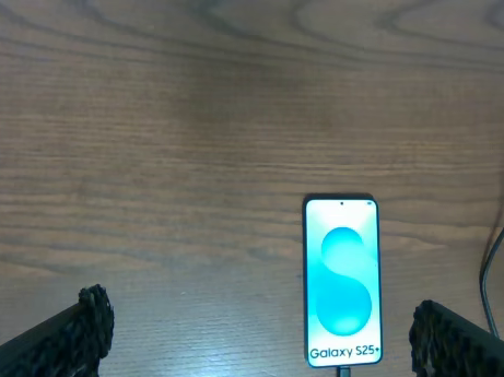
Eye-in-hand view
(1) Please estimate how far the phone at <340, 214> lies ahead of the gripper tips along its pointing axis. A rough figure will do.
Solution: 23cm
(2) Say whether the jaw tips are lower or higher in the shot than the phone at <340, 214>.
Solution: lower
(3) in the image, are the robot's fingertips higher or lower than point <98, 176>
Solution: lower
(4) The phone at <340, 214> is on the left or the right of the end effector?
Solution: right
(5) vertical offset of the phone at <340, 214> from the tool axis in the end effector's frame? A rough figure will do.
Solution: 9cm down
